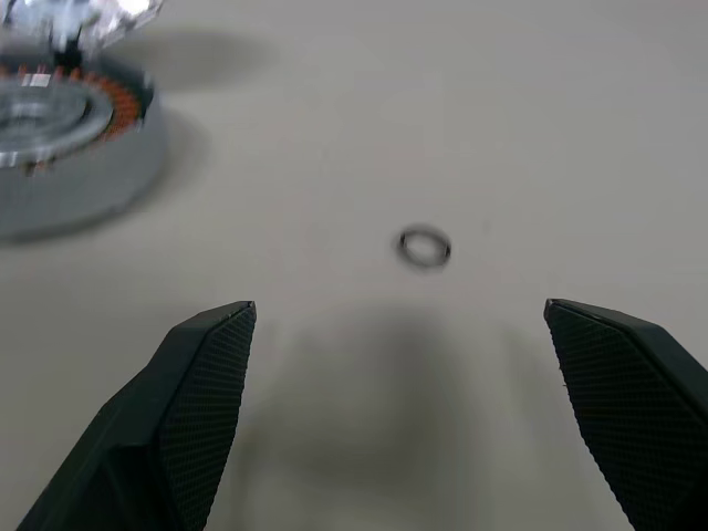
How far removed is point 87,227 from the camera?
0.483ft

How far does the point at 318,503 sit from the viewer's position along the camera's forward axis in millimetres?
91

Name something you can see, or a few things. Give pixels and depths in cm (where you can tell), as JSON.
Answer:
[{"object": "housing", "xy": [66, 143], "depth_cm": 14.9}, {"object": "small metal ring", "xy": [424, 245]}]

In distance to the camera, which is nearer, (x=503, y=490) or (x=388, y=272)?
(x=503, y=490)

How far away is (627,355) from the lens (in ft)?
0.239

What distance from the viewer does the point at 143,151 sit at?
6.26 inches

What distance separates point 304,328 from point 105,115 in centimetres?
11.4

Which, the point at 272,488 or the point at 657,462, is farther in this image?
the point at 272,488

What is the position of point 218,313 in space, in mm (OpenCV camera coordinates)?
(-26, 10, 88)

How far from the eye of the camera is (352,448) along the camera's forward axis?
0.103 metres

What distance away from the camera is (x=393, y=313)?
0.441 ft

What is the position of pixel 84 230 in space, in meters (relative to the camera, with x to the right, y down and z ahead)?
(-0.089, -0.011, 0.146)

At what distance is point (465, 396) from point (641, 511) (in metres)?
0.049

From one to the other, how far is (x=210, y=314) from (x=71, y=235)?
0.089 meters

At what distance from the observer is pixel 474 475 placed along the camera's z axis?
99 millimetres

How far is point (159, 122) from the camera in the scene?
17.4 centimetres

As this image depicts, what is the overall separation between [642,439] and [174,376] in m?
0.073

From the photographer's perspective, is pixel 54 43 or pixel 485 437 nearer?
pixel 485 437
